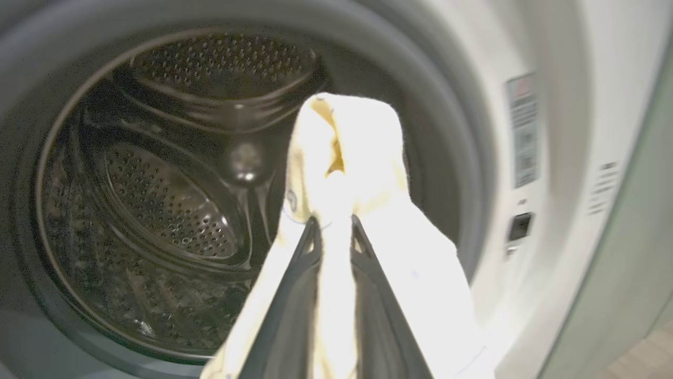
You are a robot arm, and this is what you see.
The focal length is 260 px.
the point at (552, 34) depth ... 13.4 centimetres.
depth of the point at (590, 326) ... 26.3 centimetres.
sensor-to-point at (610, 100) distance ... 15.7 centimetres.
